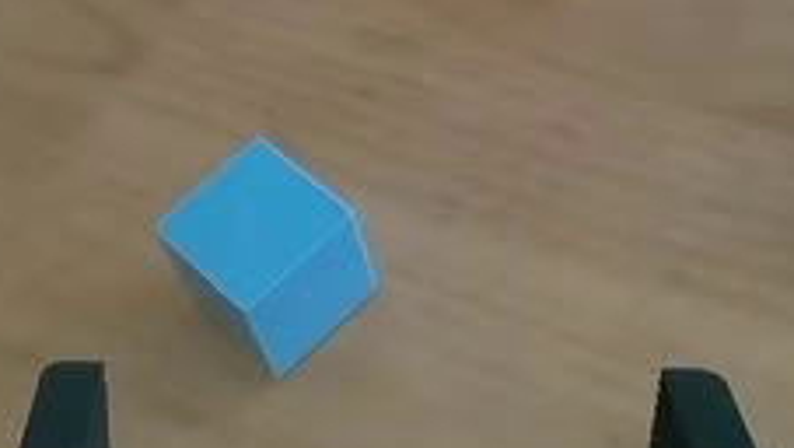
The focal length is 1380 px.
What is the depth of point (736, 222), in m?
0.289
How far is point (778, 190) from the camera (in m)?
0.291
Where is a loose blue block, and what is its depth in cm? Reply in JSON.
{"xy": [267, 246], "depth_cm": 27.4}
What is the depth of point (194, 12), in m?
0.363
